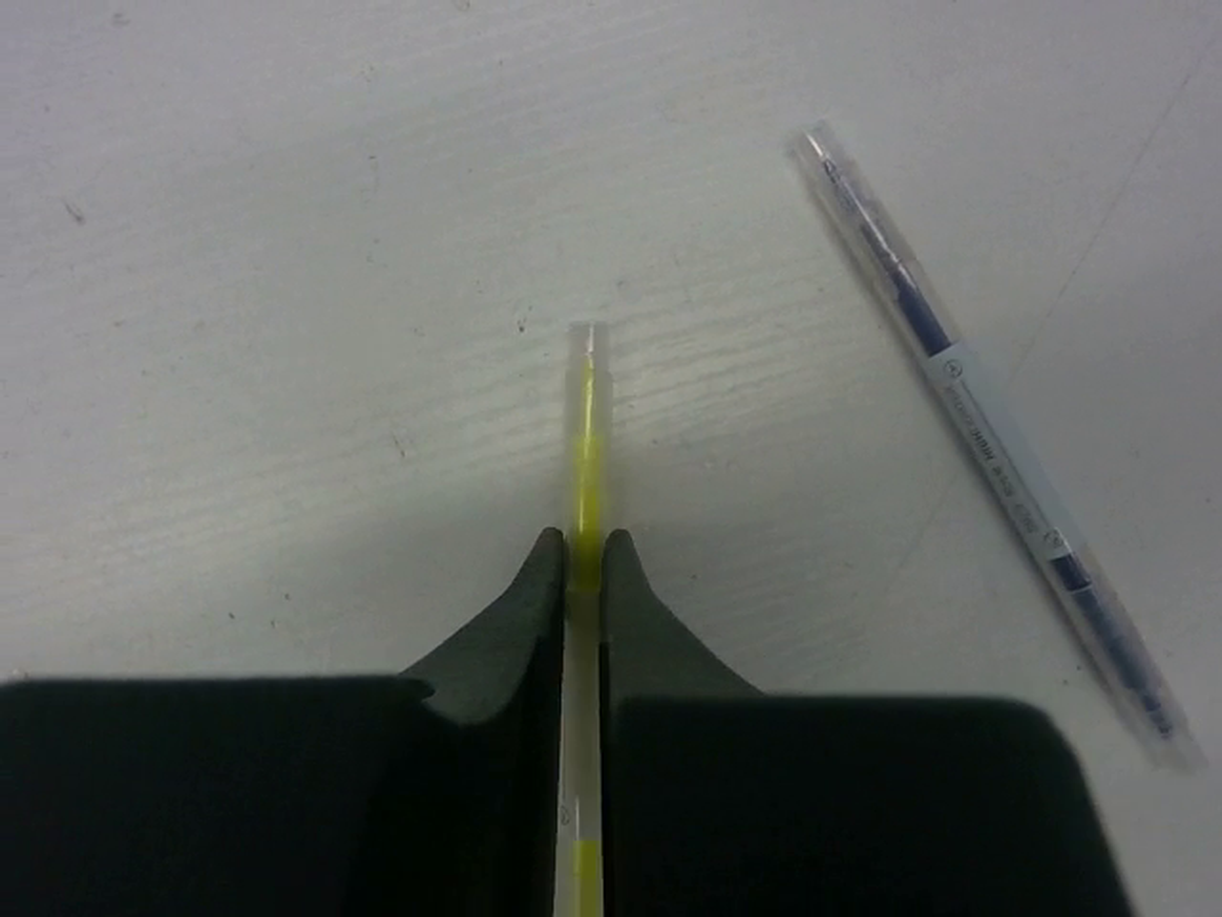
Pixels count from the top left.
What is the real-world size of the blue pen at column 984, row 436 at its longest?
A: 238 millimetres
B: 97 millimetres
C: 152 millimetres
C: 152 millimetres
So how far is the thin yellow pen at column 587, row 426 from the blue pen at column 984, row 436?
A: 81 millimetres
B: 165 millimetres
A: 81 millimetres
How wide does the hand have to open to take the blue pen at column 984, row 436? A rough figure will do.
12 millimetres.
